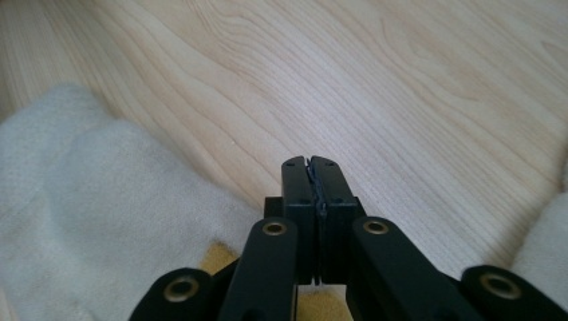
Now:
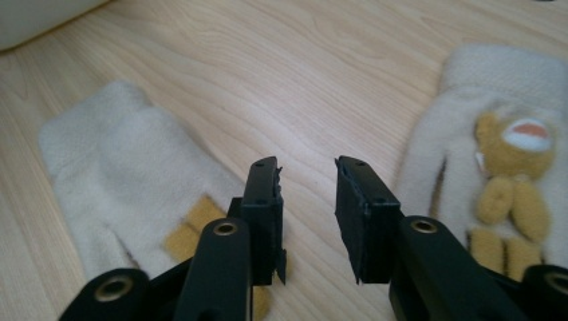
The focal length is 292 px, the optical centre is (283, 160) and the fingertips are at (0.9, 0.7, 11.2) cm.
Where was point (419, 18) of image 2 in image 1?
[539, 42]
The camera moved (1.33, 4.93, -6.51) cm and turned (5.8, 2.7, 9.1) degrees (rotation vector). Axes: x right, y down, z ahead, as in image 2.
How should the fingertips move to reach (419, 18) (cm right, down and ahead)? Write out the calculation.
In image 1: (539, 42)
Lens distortion: small
Corrected for the turn = (539, 42) rotated by (-5.8, -2.7, -9.1) degrees = (489, 44)
Disparity in x = 489 − 419 = 70 px
Pixels from centre = 489 − 283 = 206 px
Depth = (focal length × move right − pixels from centre × move ahead) ÷ disparity = (292 × 1.33 − 206 × (-6.51)) ÷ 70 = (388.36 − (-1341.06)) ÷ 70 = 1729.42 ÷ 70 = 24.7 cm
Right of the camera ≈ 11.7 cm
Down from the camera ≈ -12.2 cm
From the fingertips = (right, down, depth) − fingertips = (11.7, -12.2, 24.7) − (0.9, 0.7, 11.2) = (10.8, -12.9, 13.5) cm
Between the fingers? no
